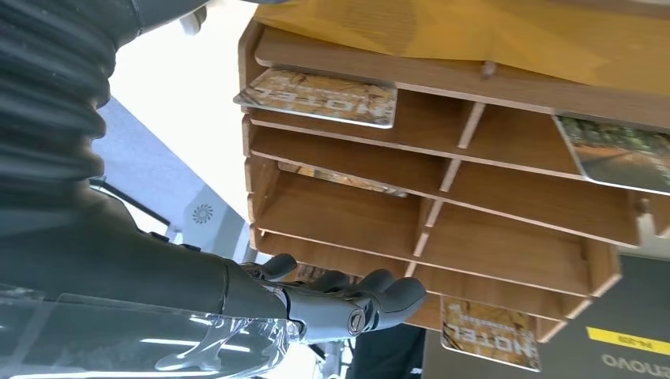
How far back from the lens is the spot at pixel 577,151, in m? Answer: 0.147 meters
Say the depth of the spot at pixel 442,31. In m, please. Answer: 0.179 meters
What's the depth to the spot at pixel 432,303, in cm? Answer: 28.5 centimeters
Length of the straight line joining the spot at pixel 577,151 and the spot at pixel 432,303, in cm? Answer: 17.7 centimeters
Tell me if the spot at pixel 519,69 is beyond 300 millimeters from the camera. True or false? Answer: False
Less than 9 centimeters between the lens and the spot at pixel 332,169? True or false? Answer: False
